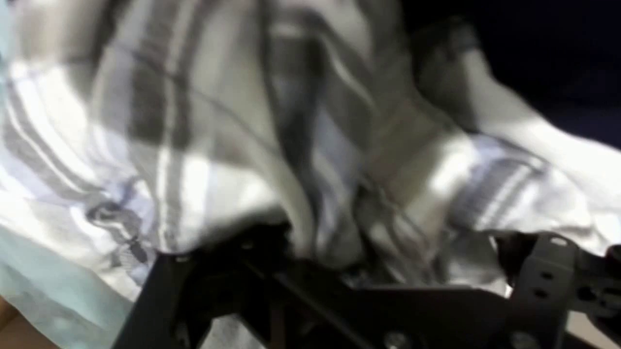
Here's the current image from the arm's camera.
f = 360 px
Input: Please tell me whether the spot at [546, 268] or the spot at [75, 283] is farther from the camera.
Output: spot at [75, 283]
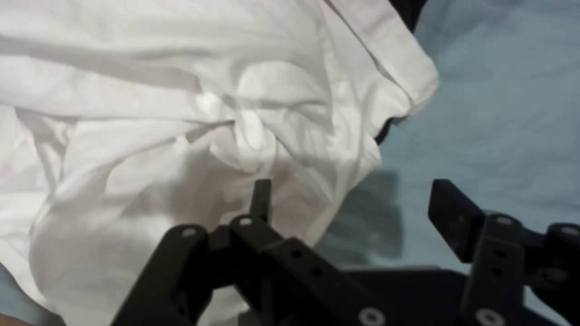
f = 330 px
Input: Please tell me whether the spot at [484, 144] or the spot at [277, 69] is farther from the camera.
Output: spot at [484, 144]
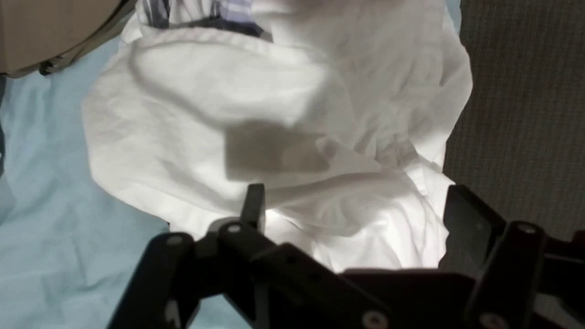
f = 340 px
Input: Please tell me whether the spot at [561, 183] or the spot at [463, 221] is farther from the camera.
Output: spot at [561, 183]
